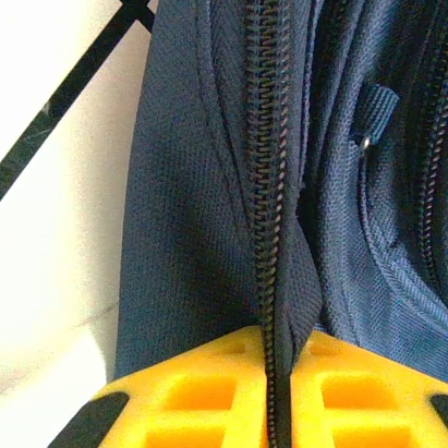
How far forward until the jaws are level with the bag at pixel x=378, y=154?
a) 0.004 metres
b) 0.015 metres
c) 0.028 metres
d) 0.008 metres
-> c)
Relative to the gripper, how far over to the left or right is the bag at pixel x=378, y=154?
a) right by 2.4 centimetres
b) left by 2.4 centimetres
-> a)
